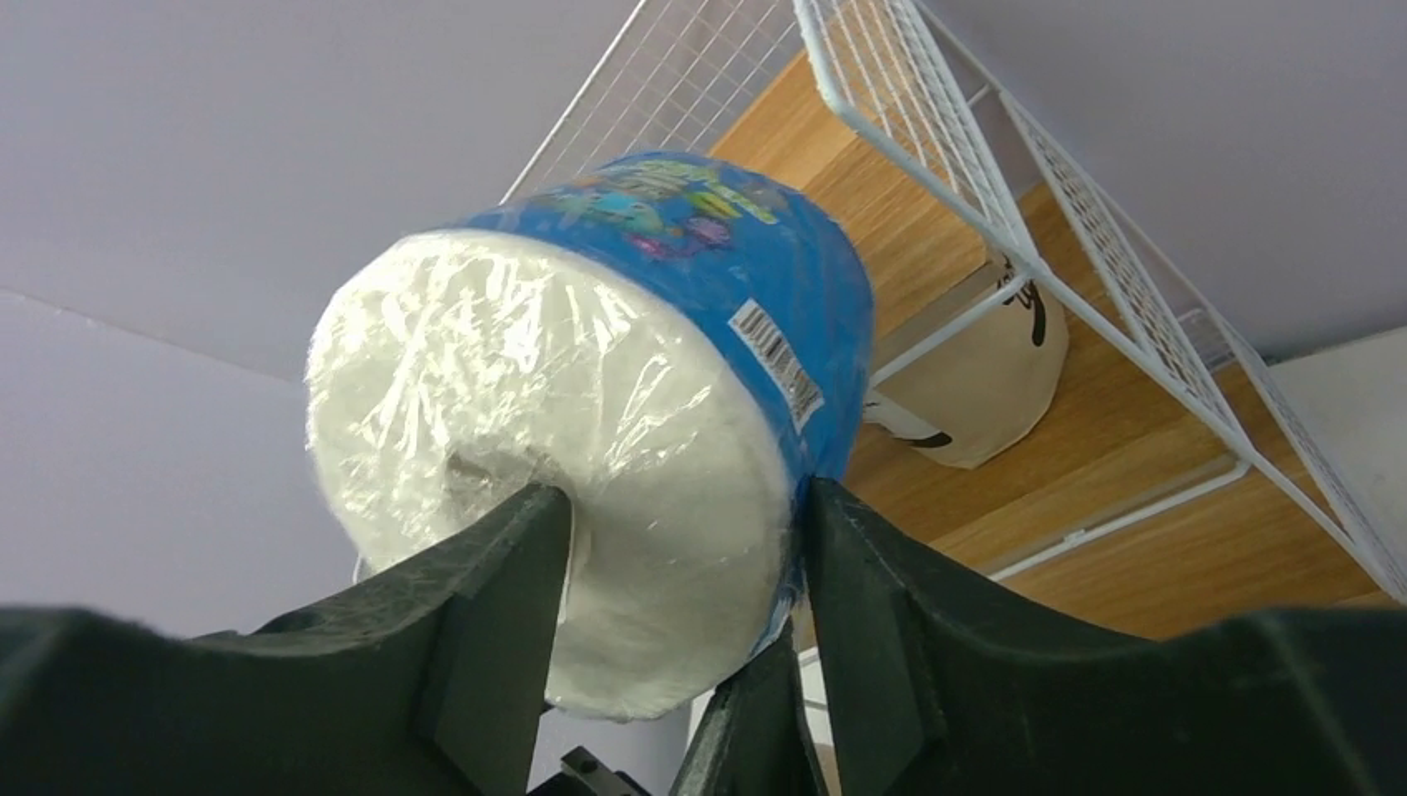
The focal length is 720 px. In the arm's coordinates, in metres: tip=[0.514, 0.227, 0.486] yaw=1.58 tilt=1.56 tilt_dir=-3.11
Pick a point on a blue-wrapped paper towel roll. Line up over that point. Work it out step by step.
Blue-wrapped paper towel roll: pixel (603, 340)
Where the gripper would land: (683, 485)
Gap right in the picture ≈ 0.022 m, ignoring height (the point only appears left of the landing spot because of the viewpoint)
Gap up in the picture ≈ 0.005 m
Picture right, in the arm's axes = (cos(yaw), sin(yaw)) = (cos(1.58), sin(1.58)) = (-0.009, 1.000)
Picture up, in the arm's axes = (-sin(yaw), cos(yaw)) = (-1.000, -0.009)
Move = gap right * picture right + gap up * picture up = 0.022 * (-0.009, 1.000) + 0.005 * (-1.000, -0.009) = (-0.005, 0.022) m
Target = tip + move = (0.514, 0.227) + (-0.005, 0.022) = (0.509, 0.249) m
Distance to move = sqrt((-0.005)^2 + 0.022^2) = 0.023 m
Already lined up (within 0.02 m)? 0.023 >= 0.02, so no
